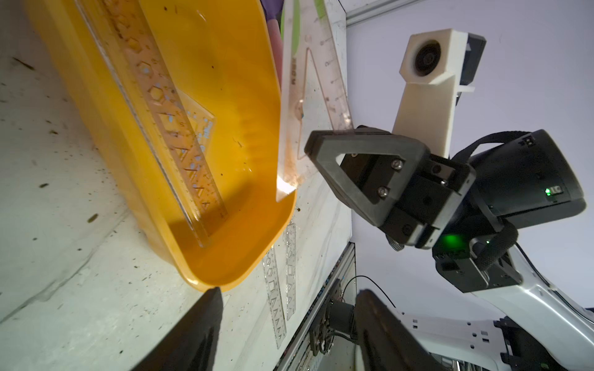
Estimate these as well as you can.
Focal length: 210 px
- Does the long pinkish ruler near (167, 121) appear on the left or right relative to the tool tip?
[1] left [2] right
- [1] left
- Depth estimate for the long pinkish ruler near (167, 121), please.
[1] 0.092 m [2] 0.186 m [3] 0.045 m [4] 0.022 m
- [2] 0.186 m
